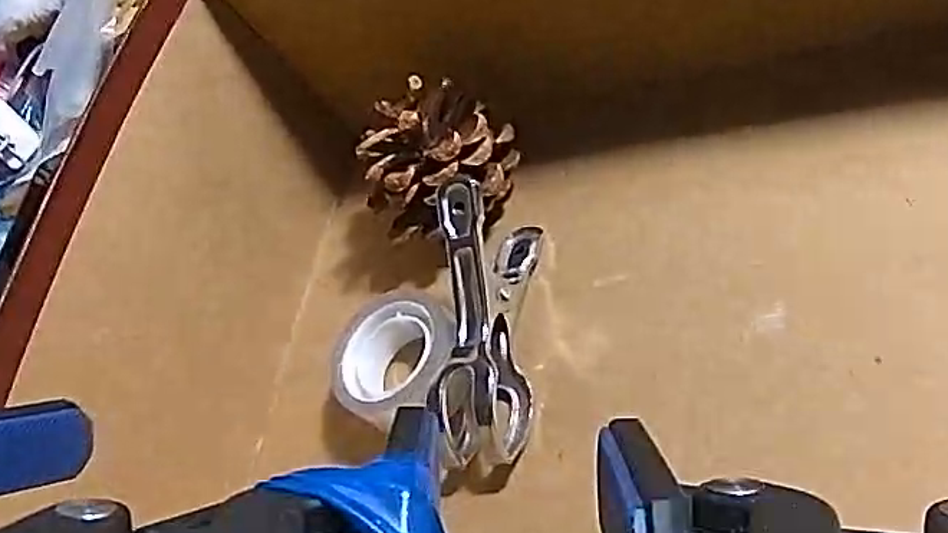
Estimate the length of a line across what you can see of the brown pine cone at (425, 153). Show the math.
Real span ~ 4.7 cm
Endpoints: (362, 163), (512, 141)
Apparent span = sqrt((512 - 362)**2 + (163 - 141)**2) = 152 px
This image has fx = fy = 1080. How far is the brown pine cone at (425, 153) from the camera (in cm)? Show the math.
Distance = focal length * real span / apparent span = 1080 * 4.7 / 152 = 33.4 cm
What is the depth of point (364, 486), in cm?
10.4
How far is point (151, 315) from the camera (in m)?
0.308
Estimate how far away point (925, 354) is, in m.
0.237
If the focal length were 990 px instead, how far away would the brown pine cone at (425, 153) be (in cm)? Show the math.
Distance = focal length * real span / apparent span = 990 * 4.7 / 152 = 30.6 cm
